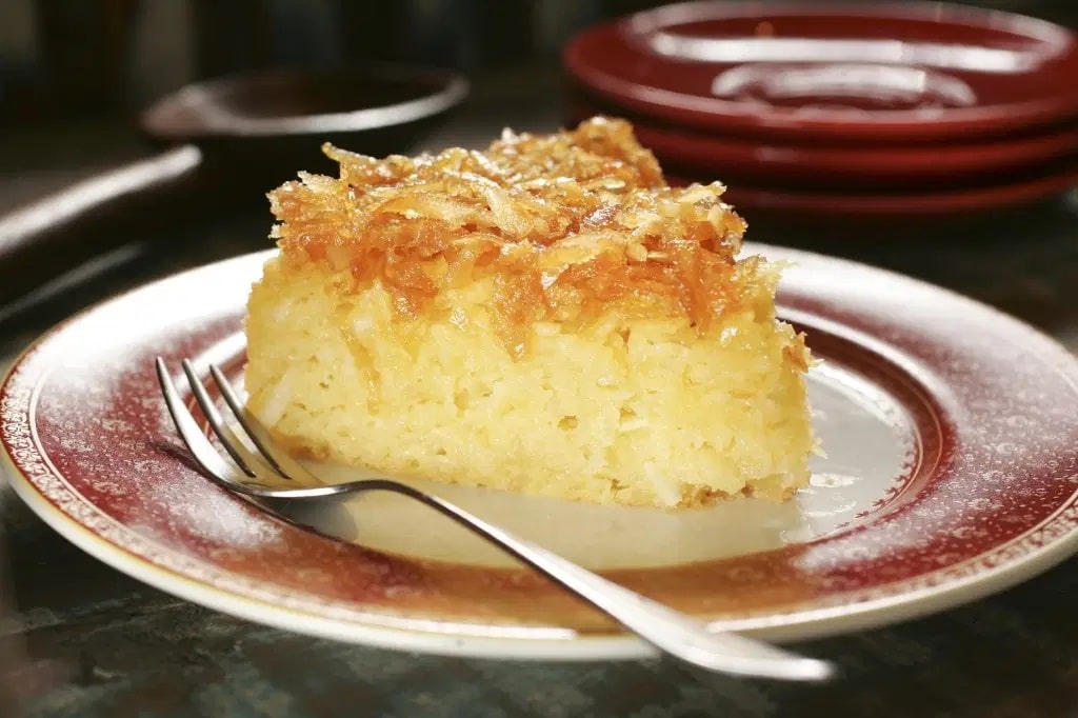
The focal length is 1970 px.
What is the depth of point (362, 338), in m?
0.447
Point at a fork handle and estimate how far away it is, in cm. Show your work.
Pixel: (638, 606)
Endpoints: (373, 480), (825, 677)
Size in pixels = √((825 - 373)² + (677 - 480)²) = 493 px
True size ≈ 8.5 cm
Distance = focal length × true size / size in pixels = 1970 × 8.5 / 493 = 34.0 cm
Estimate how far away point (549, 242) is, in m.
0.435
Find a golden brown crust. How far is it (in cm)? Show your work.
Pixel: (524, 230)
Endpoints: (274, 208), (757, 264)
Size in pixels = √((757 - 274)² + (264 - 208)²) = 486 px
True size ≈ 10.9 cm
Distance = focal length × true size / size in pixels = 1970 × 10.9 / 486 = 44.2 cm
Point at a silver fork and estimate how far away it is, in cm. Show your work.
Pixel: (544, 562)
Endpoints: (167, 405), (830, 675)
Size in pixels = √((830 - 167)² + (675 - 405)²) = 716 px
True size ≈ 12.9 cm
Distance = focal length × true size / size in pixels = 1970 × 12.9 / 716 = 35.5 cm
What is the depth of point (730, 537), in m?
0.418
